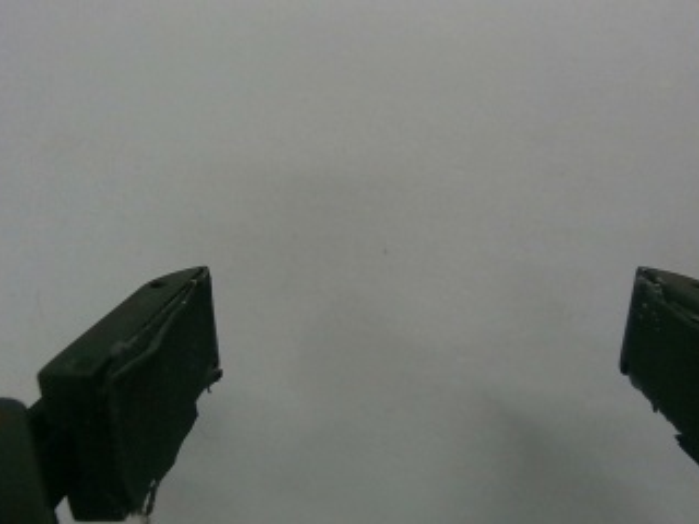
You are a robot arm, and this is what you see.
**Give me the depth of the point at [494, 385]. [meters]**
0.128 meters

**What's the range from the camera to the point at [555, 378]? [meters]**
0.129 meters

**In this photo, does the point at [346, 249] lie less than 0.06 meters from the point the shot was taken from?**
No

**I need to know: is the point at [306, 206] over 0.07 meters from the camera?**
Yes

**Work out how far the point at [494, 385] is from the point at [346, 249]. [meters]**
0.060 meters

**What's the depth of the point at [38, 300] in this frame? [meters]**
0.143 meters

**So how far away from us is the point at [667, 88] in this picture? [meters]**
0.191 meters

